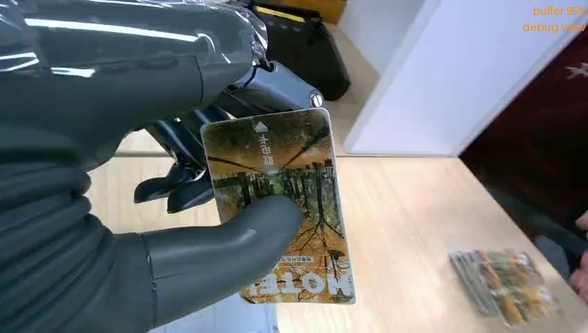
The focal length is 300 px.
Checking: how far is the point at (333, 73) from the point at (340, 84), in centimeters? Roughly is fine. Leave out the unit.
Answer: 2
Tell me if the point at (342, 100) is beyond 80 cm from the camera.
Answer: No
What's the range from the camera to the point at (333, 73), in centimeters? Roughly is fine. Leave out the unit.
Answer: 43
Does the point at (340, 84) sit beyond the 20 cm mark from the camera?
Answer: Yes
